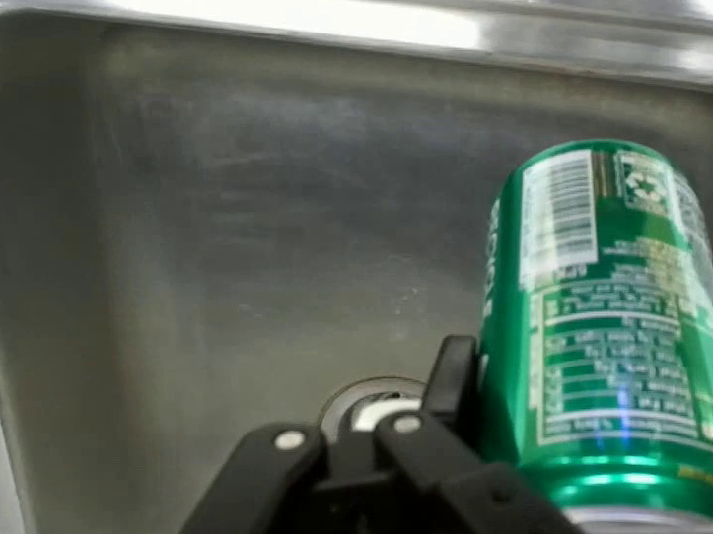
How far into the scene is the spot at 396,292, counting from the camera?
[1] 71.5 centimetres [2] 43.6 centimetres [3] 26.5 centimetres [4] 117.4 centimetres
2
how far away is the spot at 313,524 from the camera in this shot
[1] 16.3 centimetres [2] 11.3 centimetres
2
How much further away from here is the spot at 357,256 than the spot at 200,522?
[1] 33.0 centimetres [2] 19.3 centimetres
1
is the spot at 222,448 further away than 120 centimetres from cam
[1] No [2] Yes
1
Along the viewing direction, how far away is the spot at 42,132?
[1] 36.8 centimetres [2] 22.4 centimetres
1
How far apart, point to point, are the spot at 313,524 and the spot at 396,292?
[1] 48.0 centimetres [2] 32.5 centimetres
2
